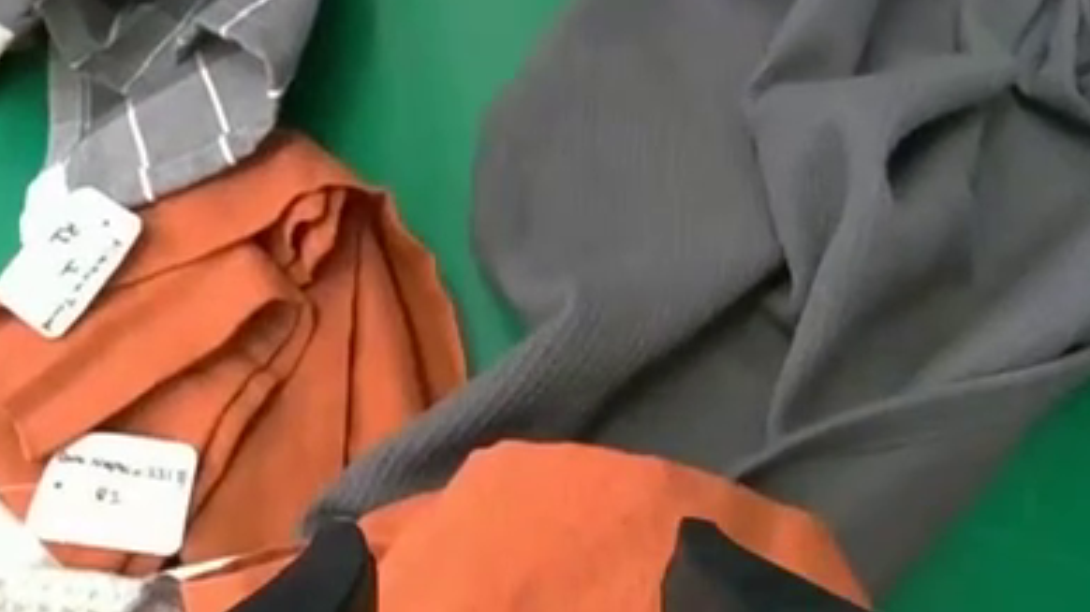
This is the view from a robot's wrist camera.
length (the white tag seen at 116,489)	0.05 m
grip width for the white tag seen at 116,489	0.04 m
